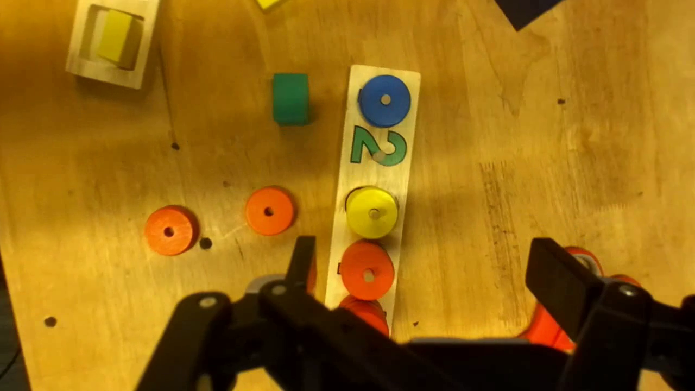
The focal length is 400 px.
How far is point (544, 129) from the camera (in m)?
0.31
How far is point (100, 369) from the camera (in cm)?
30.9
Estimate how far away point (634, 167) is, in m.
0.32
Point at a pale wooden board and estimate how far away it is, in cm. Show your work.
Position in the image: (90, 67)
Opposite edges: (73, 29), (150, 45)
Apparent size = √((150 − 73)² + (45 − 29)²) = 79 px
Actual size ≈ 5.4 cm
Depth = focal length × actual size ÷ apparent size = 400 × 5.4 ÷ 79 = 27.3 cm
